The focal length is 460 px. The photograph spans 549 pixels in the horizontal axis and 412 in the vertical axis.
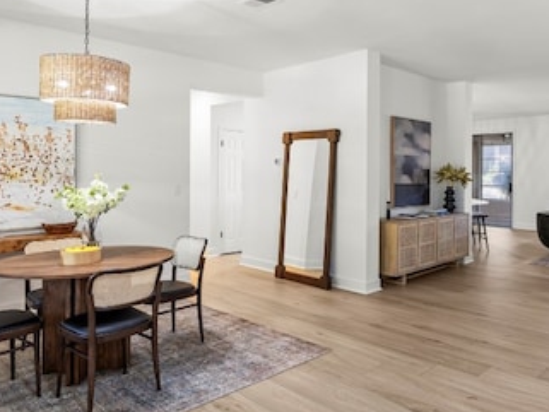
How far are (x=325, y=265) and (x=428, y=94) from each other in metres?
3.05

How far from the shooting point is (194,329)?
4.32 m

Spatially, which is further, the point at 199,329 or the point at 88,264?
the point at 199,329

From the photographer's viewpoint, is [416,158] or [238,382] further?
[416,158]

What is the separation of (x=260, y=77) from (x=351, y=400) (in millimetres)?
4774

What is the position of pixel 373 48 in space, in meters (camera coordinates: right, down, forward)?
(1.12, -1.77, 4.98)

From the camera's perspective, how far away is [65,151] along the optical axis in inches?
199

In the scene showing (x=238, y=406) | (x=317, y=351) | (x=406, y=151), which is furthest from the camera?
(x=406, y=151)

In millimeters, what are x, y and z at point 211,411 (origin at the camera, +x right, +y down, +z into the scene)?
(-327, 1172, 2869)

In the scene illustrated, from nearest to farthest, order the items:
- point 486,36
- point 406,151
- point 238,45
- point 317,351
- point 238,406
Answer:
point 238,406
point 317,351
point 486,36
point 238,45
point 406,151

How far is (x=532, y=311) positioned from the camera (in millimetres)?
4217

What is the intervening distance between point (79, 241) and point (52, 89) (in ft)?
4.47

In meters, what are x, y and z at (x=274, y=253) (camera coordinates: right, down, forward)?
(0.06, 0.63, 6.40)

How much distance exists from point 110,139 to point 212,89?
1395 millimetres

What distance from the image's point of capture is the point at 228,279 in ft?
20.1

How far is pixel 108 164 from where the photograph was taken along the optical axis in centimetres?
533

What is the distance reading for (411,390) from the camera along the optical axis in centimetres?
286

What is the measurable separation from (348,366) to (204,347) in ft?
3.88

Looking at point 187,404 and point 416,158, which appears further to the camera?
point 416,158

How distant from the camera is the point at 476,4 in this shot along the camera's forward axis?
343 centimetres

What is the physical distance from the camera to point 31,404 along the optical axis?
10.3 feet

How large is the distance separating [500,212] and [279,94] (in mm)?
7313

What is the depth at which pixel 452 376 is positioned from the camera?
300cm
